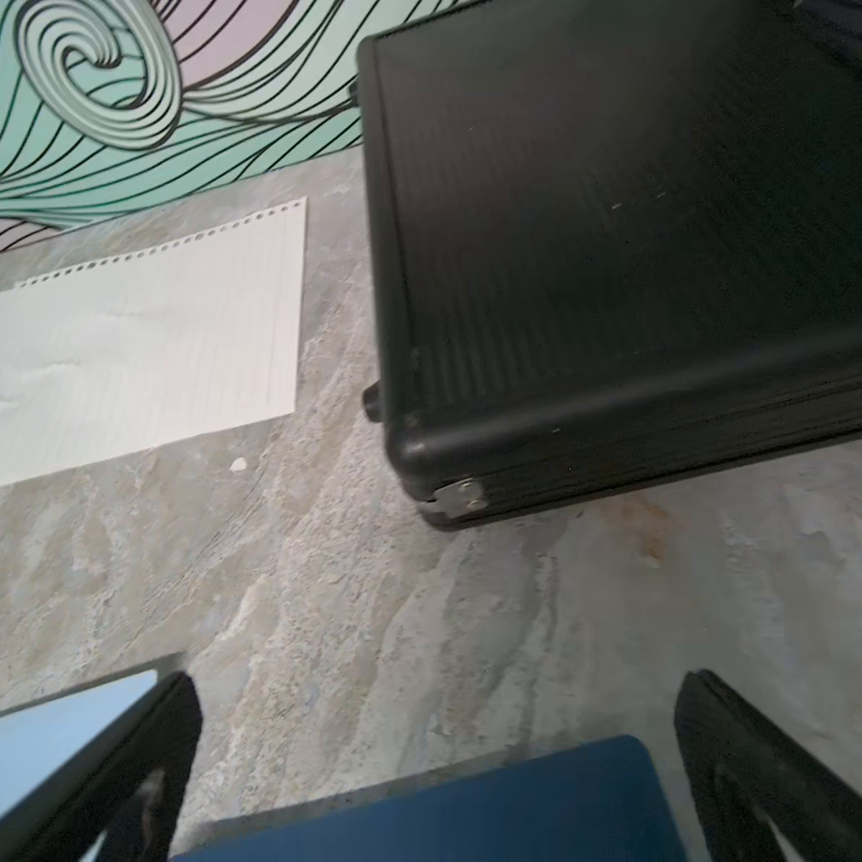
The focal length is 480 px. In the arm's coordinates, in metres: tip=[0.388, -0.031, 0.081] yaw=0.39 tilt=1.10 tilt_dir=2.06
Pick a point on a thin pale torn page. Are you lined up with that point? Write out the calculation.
Thin pale torn page: at (136, 351)
Where the gripper would land if lowered straight down: (470, 742)
Offset right in the image ≈ -0.194 m
Offset up in the image ≈ 0.191 m
Image right, in the arm's axes = (cos(yaw), sin(yaw)) = (cos(0.39), sin(0.39)) = (0.925, 0.380)
Image up, in the arm's axes = (-sin(yaw), cos(yaw)) = (-0.380, 0.925)
Move = offset right × image right + offset up × image up = -0.194 × (0.925, 0.380) + 0.191 × (-0.380, 0.925) = (-0.252, 0.103) m
New position = tip + move = (0.388, -0.031) + (-0.252, 0.103) = (0.136, 0.072) m
Length of the move = √((-0.252)² + 0.103²) = 0.272 m
Lined up (within 0.02 m)? 0.272 ≥ 0.02, so no
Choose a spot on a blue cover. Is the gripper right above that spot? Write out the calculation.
Blue cover: at (576, 803)
Where the gripper would land if lowered straight down: (470, 742)
Offset right in the image ≈ 0.030 m
Offset up in the image ≈ -0.014 m
Image right, in the arm's axes = (cos(yaw), sin(yaw)) = (cos(0.39), sin(0.39)) = (0.925, 0.380)
Image up, in the arm's axes = (-sin(yaw), cos(yaw)) = (-0.380, 0.925)
Move = offset right × image right + offset up × image up = 0.030 × (0.925, 0.380) + (-0.014) × (-0.380, 0.925) = (0.033, -0.002) m
New position = tip + move = (0.388, -0.031) + (0.033, -0.002) = (0.421, -0.033) m
Length of the move = √(0.033² + (-0.002)²) = 0.033 m
Lined up (within 0.02 m)? 0.033 ≥ 0.02, so no
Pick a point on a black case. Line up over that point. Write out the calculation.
Black case: at (705, 258)
Where the gripper would land if lowered straight down: (470, 742)
Offset right in the image ≈ 0.088 m
Offset up in the image ≈ 0.115 m
Image right, in the arm's axes = (cos(yaw), sin(yaw)) = (cos(0.39), sin(0.39)) = (0.925, 0.380)
Image up, in the arm's axes = (-sin(yaw), cos(yaw)) = (-0.380, 0.925)
Move = offset right × image right + offset up × image up = 0.088 × (0.925, 0.380) + 0.115 × (-0.380, 0.925) = (0.038, 0.140) m
New position = tip + move = (0.388, -0.031) + (0.038, 0.140) = (0.426, 0.109) m
Length of the move = √(0.038² + 0.140²) = 0.145 m
Lined up before moving (within 0.02 m)? 0.145 ≥ 0.02, so no
